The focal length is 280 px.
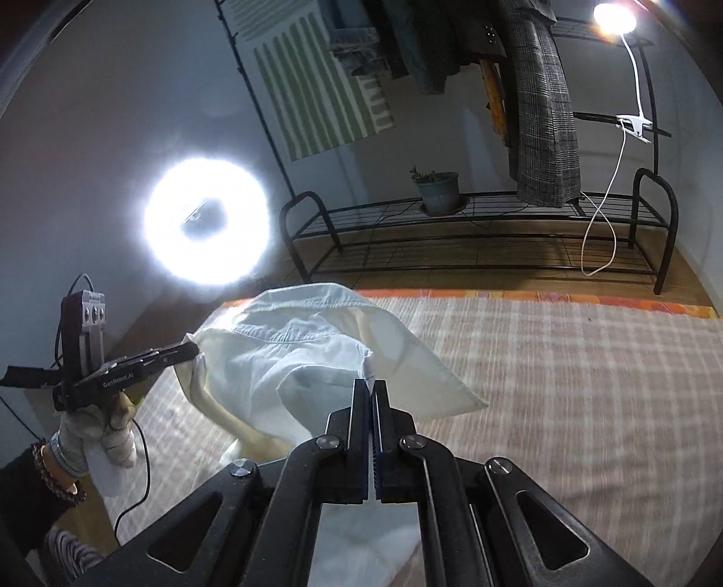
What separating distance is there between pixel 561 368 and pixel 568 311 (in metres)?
0.096

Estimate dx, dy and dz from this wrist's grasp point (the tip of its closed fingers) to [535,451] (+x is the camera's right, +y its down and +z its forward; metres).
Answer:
(0.153, 0.089, 0.057)

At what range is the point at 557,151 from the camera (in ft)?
1.477

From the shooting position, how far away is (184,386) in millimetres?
252

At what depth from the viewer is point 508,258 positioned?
0.923 m

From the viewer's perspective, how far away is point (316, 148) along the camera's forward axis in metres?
0.861

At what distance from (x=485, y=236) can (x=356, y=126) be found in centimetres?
67.4

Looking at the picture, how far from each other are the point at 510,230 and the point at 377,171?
2.272ft

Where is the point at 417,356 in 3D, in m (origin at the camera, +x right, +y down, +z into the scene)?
(0.033, 0.028, 0.164)

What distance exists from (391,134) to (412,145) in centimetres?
11.2

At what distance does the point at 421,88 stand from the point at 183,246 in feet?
2.161

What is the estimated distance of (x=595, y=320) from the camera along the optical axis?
25.5 centimetres

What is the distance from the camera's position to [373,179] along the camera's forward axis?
1.272 meters

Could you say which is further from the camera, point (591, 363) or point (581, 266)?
point (581, 266)

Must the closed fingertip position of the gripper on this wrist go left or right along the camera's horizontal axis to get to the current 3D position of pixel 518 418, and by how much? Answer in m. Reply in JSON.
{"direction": "right", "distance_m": 0.148}

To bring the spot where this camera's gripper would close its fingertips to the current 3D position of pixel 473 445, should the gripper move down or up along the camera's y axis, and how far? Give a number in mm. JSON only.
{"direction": "down", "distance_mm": 91}

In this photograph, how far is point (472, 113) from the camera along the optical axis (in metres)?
0.888

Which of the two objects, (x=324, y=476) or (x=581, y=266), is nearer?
(x=324, y=476)

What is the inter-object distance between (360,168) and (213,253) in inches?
38.10

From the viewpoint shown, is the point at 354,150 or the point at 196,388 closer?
the point at 196,388

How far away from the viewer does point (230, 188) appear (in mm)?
486

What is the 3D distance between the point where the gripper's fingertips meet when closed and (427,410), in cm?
6.0

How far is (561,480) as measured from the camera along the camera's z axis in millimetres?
154

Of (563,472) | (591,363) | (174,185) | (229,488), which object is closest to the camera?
(229,488)

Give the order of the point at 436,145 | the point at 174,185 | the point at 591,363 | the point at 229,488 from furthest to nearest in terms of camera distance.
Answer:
the point at 436,145 → the point at 174,185 → the point at 591,363 → the point at 229,488

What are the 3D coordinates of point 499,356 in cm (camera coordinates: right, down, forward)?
(15.5, 5.3, 28.1)

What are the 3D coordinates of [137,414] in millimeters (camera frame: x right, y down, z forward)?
(-493, 230, 422)
